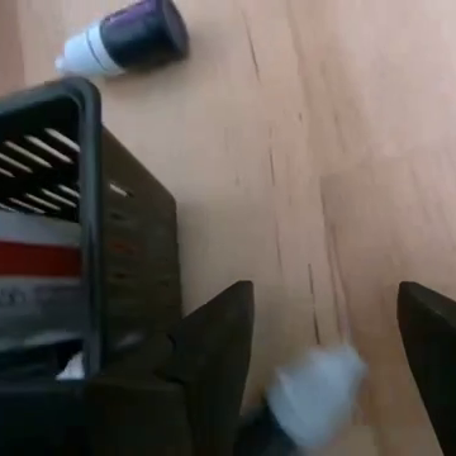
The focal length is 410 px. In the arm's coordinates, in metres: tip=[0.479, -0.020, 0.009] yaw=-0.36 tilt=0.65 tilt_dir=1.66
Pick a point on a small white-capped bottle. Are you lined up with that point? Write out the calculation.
Small white-capped bottle: at (313, 383)
Where the gripper would land if lowered straight down: (336, 305)
Error right in the picture: about -0.007 m
Error up in the picture: about -0.021 m
Picture right, in the arm's axes = (cos(yaw), sin(yaw)) = (cos(-0.36), sin(-0.36)) = (0.936, -0.352)
Picture up, in the arm's axes = (-sin(yaw), cos(yaw)) = (0.352, 0.936)
Move = error right * picture right + error up * picture up = -0.007 * (0.936, -0.352) + (-0.021) * (0.352, 0.936) = (-0.014, -0.017) m
New position = tip + move = (0.479, -0.020) + (-0.014, -0.017) = (0.465, -0.037) m
Length of the move = sqrt((-0.014)^2 + (-0.017)^2) = 0.022 m
Lined up (within 0.02 m)? 0.022 >= 0.02, so no
